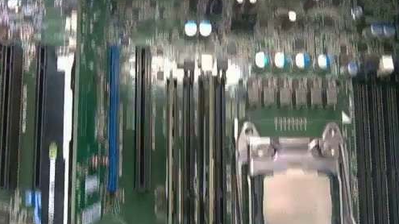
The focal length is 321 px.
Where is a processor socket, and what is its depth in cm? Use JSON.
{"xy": [297, 205], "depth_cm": 19.7}
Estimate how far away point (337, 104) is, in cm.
21.2
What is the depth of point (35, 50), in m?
0.203
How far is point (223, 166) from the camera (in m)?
0.202
